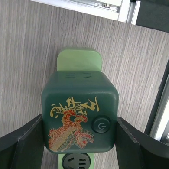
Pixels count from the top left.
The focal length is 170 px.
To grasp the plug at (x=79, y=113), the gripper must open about 55 millimetres.
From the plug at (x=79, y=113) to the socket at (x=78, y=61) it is 65 millimetres.
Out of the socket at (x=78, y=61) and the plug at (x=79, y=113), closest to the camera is the plug.
